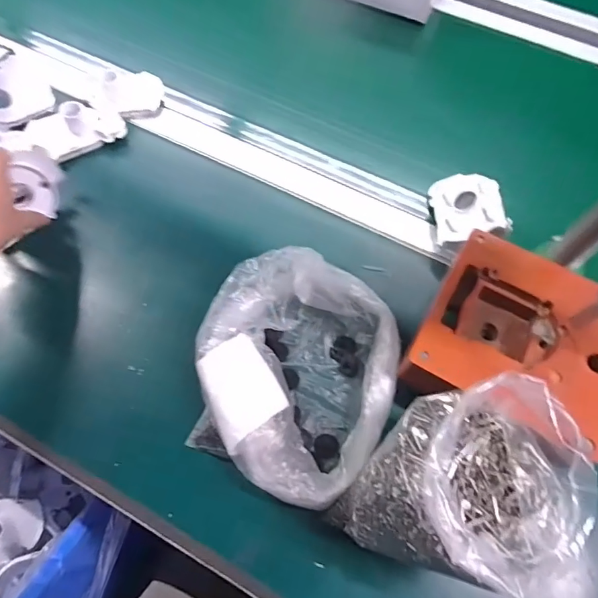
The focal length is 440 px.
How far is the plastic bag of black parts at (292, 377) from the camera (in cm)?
37.6
